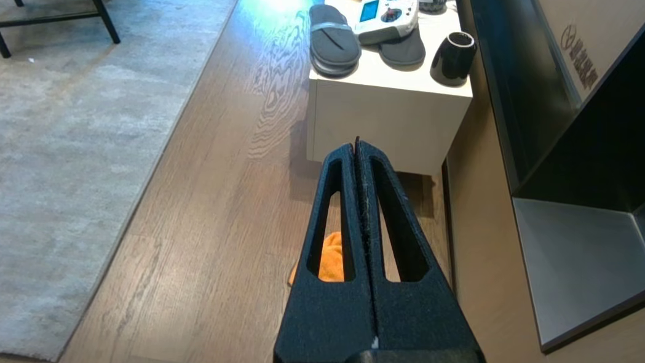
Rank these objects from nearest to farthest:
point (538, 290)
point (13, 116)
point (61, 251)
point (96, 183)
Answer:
point (538, 290) → point (61, 251) → point (96, 183) → point (13, 116)

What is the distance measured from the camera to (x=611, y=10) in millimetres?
557

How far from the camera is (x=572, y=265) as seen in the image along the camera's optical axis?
686 millimetres

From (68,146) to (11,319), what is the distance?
1.802ft

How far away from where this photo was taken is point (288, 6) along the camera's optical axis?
1.82 meters

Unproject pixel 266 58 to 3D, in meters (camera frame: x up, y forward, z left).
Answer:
(0.496, 1.576, 0.230)

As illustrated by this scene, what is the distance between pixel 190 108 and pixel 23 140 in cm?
52.9

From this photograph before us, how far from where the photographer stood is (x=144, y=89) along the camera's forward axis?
4.660 ft

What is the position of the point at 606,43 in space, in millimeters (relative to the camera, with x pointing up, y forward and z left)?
(200, 561, -413)

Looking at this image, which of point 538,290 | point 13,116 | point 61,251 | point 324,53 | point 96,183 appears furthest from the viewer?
point 13,116

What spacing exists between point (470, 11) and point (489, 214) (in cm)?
61.7

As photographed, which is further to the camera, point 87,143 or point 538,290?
point 87,143

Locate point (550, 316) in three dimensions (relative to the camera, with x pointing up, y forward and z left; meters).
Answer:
(-0.215, 0.626, -0.361)

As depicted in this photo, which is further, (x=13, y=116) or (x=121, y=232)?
(x=13, y=116)

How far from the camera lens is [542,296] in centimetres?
64.7

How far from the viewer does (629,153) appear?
2.141 feet

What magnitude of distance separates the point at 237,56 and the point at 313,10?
0.64 metres

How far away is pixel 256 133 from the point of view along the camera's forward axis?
4.360 ft

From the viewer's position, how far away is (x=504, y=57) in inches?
36.16

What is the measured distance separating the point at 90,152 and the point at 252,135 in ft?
1.68

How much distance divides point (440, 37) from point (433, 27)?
4.9cm

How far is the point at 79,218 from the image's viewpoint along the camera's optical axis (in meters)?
1.09

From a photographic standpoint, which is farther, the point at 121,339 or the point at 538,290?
the point at 121,339
